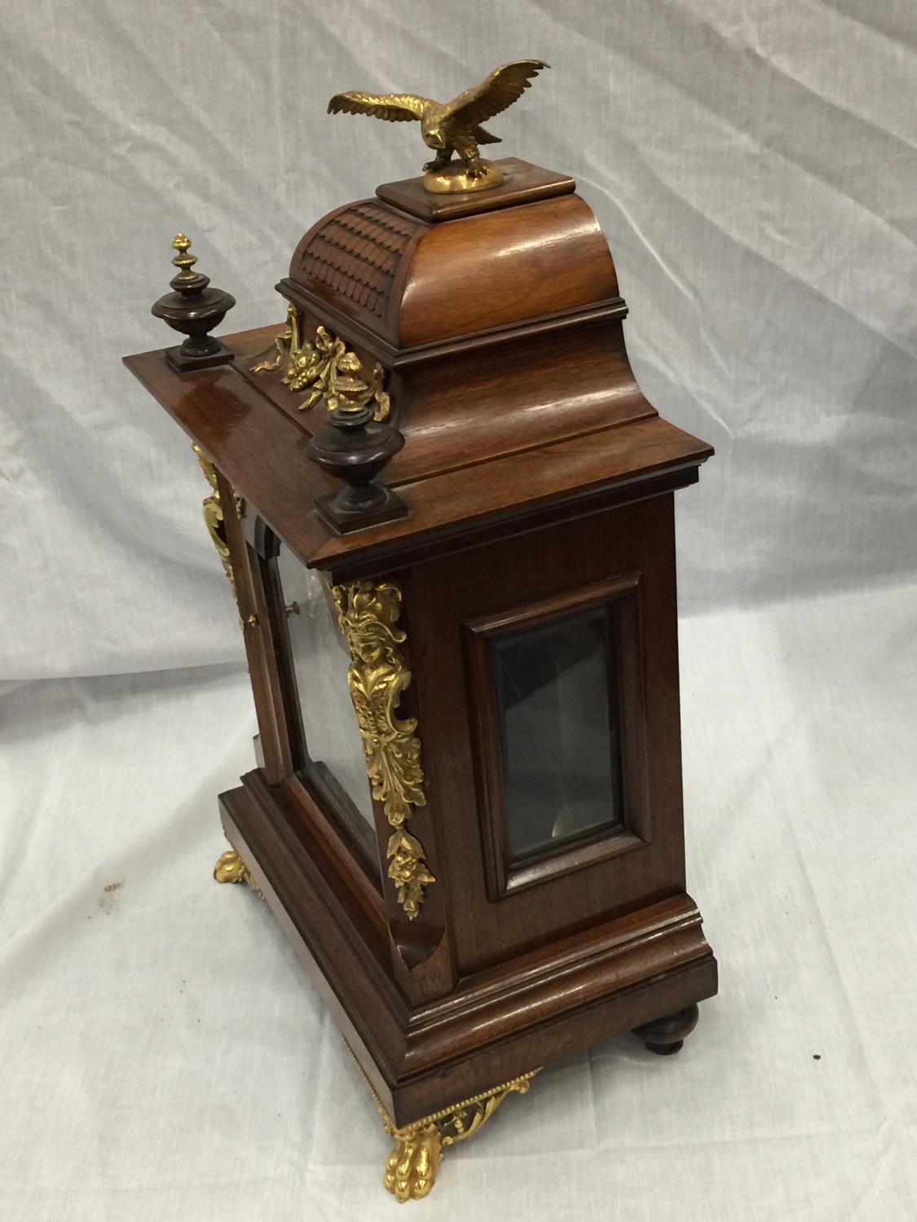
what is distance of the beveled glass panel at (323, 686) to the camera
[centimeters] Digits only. 129.8
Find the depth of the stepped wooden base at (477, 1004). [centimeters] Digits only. 124.1
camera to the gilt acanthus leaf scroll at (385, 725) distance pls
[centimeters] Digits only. 114.8
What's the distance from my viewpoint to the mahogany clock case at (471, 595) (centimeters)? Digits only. 113.3
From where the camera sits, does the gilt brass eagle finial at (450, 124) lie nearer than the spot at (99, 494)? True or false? true
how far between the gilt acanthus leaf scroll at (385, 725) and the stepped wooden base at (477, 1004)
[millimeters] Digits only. 188
